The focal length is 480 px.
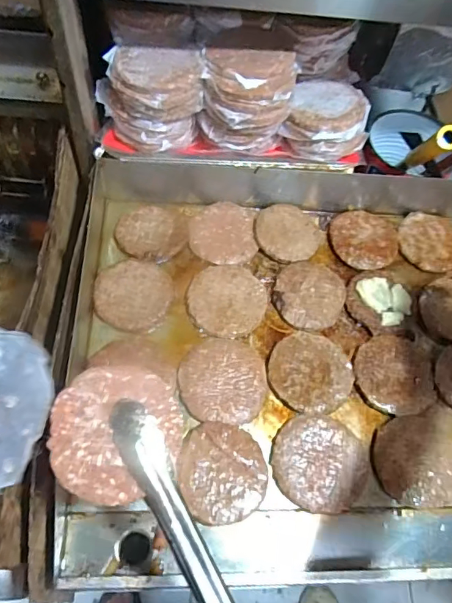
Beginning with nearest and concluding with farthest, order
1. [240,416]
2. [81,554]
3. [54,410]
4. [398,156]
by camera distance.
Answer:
[54,410] → [81,554] → [240,416] → [398,156]

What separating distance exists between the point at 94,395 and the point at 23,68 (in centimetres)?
46.8

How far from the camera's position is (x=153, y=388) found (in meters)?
0.391

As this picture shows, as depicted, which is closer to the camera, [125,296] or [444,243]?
[125,296]

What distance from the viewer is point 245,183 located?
0.666 metres

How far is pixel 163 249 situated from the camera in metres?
0.621

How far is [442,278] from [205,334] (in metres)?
0.336

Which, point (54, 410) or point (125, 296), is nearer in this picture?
point (54, 410)

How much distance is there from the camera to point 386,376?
563mm

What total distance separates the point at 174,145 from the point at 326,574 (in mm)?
511

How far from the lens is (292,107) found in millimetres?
591

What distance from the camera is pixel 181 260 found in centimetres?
63.0

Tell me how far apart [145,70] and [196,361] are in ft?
1.089

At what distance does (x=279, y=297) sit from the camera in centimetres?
60.1

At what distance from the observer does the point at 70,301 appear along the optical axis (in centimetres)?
50.9

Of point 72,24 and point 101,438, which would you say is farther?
point 72,24

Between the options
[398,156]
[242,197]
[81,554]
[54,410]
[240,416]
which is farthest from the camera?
[398,156]

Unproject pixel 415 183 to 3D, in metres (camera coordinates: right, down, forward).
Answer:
(0.269, -0.168, 0.674)

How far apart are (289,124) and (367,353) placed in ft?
0.990

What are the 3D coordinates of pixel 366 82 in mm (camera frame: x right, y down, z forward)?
(230, -357, 775)

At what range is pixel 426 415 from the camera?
21.86 inches

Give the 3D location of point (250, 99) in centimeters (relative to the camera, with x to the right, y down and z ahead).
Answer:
(2.7, -22.5, 53.1)

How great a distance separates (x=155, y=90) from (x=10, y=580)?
54.8cm
